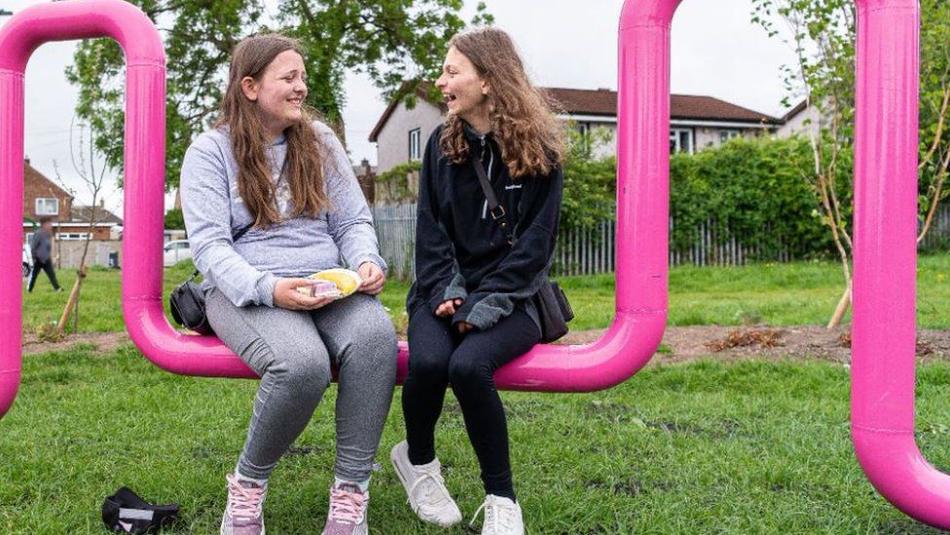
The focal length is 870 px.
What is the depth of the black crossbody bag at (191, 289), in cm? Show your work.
Opposite edges: (245, 225), (205, 335)
True size ~ 37.3 cm
Size in pixels = sqrt((245 - 205)**2 + (335 - 225)**2) = 117 px
Depth = focal length * true size / size in pixels = 870 * 37.3 / 117 = 277.4 cm
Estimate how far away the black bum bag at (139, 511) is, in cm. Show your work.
Opposite edges: (104, 498), (175, 523)
True size ~ 23.5 cm
Size in pixels = sqrt((175 - 104)**2 + (523 - 498)**2) = 75 px
Depth = focal length * true size / size in pixels = 870 * 23.5 / 75 = 272.6 cm
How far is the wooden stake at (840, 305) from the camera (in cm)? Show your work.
Opposite edges: (851, 282), (827, 328)
True size ~ 39.4 cm
Size in pixels = sqrt((851 - 827)**2 + (328 - 282)**2) = 52 px
Depth = focal length * true size / size in pixels = 870 * 39.4 / 52 = 659.2 cm
